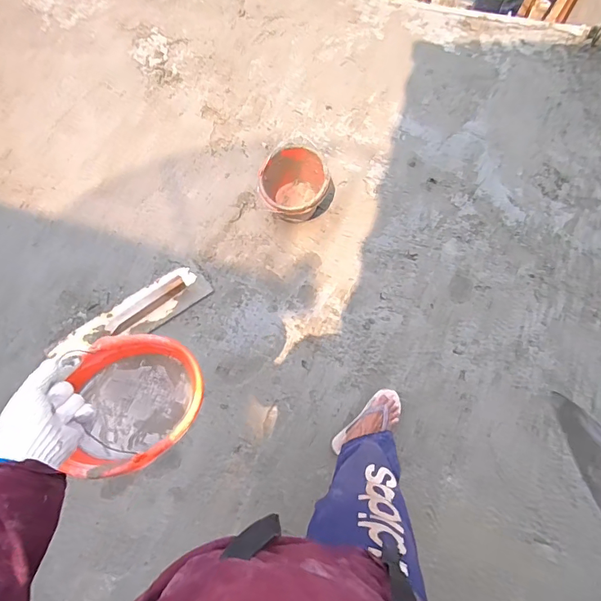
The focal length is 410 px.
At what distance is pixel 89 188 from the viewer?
157.0cm

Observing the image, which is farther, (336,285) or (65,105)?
(65,105)

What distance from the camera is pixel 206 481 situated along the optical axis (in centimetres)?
122.5

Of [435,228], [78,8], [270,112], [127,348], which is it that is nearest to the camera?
[127,348]

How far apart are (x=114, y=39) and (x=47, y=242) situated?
3.329 ft

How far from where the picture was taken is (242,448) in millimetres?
1251

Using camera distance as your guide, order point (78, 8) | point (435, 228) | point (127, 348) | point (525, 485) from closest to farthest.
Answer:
point (127, 348), point (525, 485), point (435, 228), point (78, 8)

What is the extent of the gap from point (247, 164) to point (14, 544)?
144.3 cm

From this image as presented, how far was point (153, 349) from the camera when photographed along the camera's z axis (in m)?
0.73

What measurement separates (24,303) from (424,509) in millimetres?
1439

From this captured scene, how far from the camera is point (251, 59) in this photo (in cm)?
181.2

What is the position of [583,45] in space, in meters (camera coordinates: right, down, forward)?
(1.222, -1.103, 1.773)

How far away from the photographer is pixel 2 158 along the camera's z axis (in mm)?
1614

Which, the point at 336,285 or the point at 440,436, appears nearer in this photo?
the point at 440,436

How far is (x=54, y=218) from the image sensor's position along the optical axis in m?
1.51

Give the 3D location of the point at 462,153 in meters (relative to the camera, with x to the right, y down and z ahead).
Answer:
(0.643, -0.580, 1.625)

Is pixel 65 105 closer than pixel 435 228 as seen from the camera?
No

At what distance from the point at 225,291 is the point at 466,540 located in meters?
1.06

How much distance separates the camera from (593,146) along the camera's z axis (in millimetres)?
1613

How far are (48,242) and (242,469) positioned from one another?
1052mm

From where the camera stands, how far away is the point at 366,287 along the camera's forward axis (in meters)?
1.43

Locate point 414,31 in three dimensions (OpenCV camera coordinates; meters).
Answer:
(0.505, -1.191, 1.818)

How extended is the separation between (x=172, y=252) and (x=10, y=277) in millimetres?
555
